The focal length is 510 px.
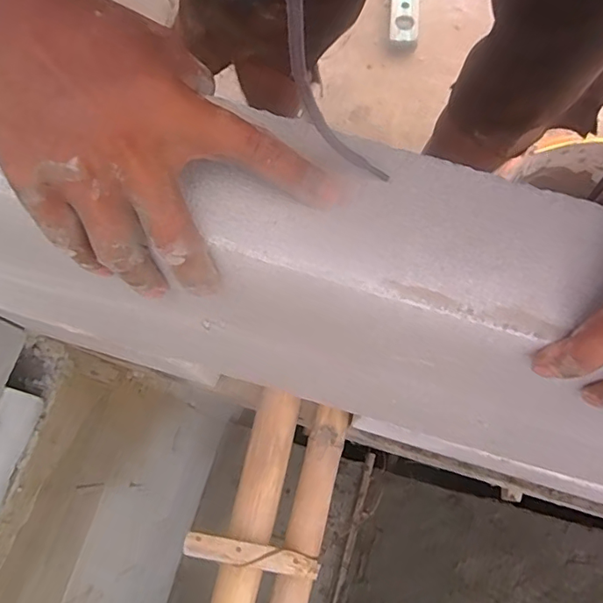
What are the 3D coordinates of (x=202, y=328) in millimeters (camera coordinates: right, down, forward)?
(-68, 19, 356)

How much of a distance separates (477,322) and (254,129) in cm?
14.3

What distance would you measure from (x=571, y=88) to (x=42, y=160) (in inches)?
21.26

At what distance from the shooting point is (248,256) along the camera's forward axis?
25.7cm

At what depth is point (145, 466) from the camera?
1832 millimetres

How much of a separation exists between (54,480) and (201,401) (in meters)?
1.313

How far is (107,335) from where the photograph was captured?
0.435 metres

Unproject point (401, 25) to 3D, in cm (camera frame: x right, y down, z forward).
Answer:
(22.9, -62.8, 117.1)

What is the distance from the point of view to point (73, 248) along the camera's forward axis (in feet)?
0.869

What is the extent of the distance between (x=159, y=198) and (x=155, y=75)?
54 mm

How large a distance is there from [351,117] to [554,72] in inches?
25.01

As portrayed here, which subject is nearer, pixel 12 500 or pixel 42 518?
pixel 12 500

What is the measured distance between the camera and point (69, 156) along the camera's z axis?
0.737ft

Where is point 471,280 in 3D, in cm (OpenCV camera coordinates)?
(8.6, -1.1, 26.0)

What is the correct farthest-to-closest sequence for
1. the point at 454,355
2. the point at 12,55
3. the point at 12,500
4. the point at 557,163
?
the point at 12,500 → the point at 557,163 → the point at 454,355 → the point at 12,55

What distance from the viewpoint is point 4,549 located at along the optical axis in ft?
3.467

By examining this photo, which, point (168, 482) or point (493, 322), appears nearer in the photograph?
point (493, 322)

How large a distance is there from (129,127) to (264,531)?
2.507 feet

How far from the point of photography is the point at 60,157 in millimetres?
224

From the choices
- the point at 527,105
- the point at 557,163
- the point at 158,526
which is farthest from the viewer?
the point at 158,526

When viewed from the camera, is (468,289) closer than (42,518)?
Yes

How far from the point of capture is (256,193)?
0.897 feet

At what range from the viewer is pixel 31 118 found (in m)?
0.224
